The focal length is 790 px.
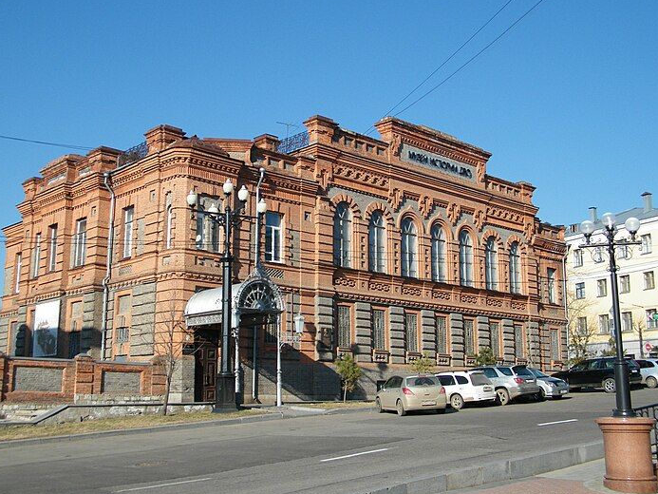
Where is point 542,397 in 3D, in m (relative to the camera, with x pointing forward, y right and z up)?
(34.16, 9.25, -6.52)

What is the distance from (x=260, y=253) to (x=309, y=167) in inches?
216

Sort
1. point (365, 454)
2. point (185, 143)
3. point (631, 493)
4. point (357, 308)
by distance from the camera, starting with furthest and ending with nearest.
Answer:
point (357, 308)
point (185, 143)
point (365, 454)
point (631, 493)

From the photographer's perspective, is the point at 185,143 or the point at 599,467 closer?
the point at 599,467

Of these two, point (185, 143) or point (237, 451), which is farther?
point (185, 143)

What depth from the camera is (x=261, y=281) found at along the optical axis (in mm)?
31326

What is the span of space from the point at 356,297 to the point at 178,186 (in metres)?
11.0

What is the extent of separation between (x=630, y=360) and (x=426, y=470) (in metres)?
28.6

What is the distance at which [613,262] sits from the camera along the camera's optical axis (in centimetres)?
1682

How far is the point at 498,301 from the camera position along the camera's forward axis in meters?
48.4

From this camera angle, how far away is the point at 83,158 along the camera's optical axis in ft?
134

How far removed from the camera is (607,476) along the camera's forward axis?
1310cm

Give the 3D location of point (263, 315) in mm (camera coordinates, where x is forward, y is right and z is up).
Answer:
(32793, -2707, -2845)

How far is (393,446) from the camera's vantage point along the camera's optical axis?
17877mm

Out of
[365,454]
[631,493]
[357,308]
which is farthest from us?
[357,308]

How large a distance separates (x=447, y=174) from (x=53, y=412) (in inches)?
1099

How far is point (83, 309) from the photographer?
1459 inches

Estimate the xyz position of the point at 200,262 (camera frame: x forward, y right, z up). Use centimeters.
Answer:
(3334, -538, -66)

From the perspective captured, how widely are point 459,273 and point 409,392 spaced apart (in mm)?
19213

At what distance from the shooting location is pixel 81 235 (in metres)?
39.1

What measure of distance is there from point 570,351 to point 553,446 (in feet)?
184

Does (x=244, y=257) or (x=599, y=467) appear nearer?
(x=599, y=467)

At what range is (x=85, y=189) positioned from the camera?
127 feet
